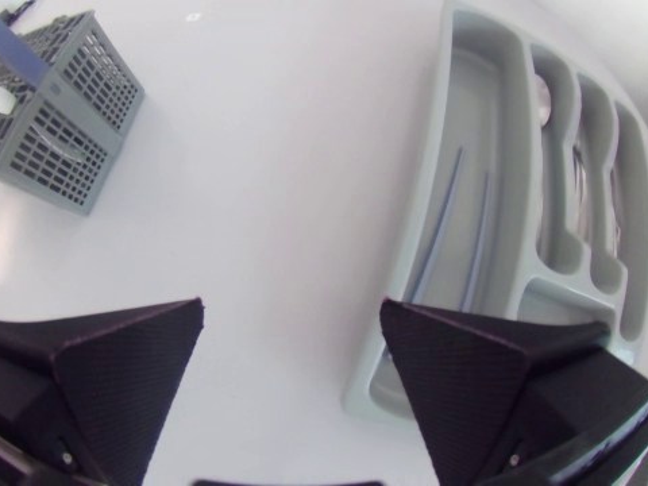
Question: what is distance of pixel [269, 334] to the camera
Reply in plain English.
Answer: Roughly 0.202 m.

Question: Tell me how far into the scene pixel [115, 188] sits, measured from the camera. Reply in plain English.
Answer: About 0.224 m.

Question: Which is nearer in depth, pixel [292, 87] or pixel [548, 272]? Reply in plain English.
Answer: Pretty sure it's pixel [548, 272].

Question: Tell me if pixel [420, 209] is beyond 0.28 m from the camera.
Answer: no

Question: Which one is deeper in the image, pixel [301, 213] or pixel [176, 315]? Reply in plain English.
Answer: Probably pixel [301, 213].

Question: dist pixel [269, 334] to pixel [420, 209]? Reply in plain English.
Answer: Around 0.127 m.

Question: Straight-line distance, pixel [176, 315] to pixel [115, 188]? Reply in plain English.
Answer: 0.214 m

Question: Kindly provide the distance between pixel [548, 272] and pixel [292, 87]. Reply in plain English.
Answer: Close to 0.251 m.

